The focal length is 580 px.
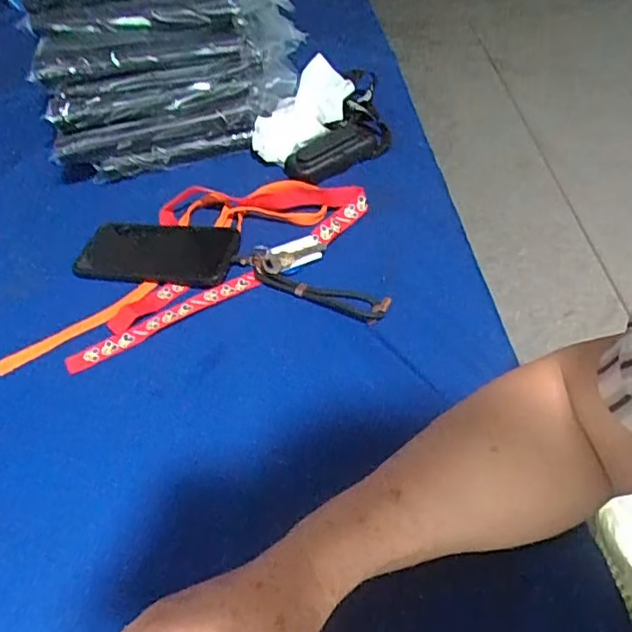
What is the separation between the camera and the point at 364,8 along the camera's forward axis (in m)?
0.789

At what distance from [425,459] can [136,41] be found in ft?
1.892

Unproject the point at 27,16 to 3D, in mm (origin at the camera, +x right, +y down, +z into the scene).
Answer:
(-319, -330, 644)

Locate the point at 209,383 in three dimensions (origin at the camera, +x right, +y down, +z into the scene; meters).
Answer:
(-0.090, 0.057, 0.498)

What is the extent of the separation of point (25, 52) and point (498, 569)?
692 mm

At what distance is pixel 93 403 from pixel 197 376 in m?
0.089

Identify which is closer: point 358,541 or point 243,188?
point 358,541

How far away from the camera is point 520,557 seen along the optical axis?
372 millimetres

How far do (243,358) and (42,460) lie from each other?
6.97 inches

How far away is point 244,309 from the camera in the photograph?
1.802ft

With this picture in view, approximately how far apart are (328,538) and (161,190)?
0.536 m

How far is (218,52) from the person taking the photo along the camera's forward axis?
672mm

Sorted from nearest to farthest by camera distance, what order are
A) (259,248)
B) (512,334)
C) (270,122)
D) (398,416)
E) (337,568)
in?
(337,568) < (398,416) < (259,248) < (270,122) < (512,334)

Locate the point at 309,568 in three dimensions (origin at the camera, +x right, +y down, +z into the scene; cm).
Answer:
(-0.3, 13.0, 30.0)

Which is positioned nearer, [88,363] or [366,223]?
[88,363]

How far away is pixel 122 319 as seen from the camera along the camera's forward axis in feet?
1.794

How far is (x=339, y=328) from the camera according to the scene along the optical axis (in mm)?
525

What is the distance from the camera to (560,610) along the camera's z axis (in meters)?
0.359

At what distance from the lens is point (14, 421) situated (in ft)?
1.593

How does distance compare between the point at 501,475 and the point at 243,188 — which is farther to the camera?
the point at 243,188

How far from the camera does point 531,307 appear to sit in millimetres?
1603

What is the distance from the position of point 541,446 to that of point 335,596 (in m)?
0.154

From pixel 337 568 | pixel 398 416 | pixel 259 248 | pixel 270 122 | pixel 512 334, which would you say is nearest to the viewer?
pixel 337 568
